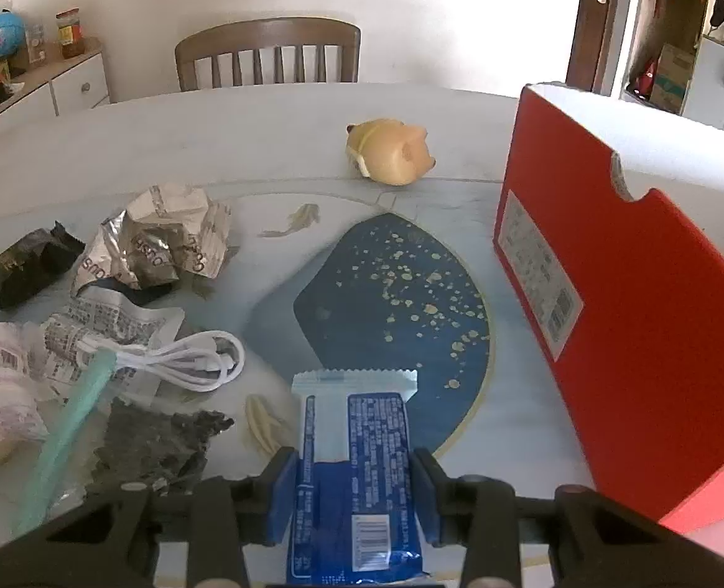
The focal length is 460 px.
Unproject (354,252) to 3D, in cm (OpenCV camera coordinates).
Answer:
(-0.4, -2.3, 25.3)

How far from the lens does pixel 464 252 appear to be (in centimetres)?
25.9

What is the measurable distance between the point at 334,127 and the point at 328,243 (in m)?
0.188

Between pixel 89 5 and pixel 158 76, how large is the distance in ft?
1.044

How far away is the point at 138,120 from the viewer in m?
0.448

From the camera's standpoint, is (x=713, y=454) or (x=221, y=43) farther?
(x=221, y=43)

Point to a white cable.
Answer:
(193, 360)

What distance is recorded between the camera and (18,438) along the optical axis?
6.25 inches

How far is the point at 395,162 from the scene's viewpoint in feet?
1.018

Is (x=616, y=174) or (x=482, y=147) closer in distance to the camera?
(x=616, y=174)

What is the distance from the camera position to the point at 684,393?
115 millimetres

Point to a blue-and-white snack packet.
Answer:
(354, 454)

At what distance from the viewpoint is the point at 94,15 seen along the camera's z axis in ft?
3.103

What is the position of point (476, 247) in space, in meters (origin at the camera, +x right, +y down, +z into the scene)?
(0.066, -0.028, 0.264)

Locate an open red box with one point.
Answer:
(647, 311)

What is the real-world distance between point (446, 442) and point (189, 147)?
1.083 ft

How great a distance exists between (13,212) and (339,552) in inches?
16.20

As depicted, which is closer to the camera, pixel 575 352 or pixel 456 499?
pixel 456 499

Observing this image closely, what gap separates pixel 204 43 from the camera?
905 mm

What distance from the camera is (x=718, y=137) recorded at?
0.219 m
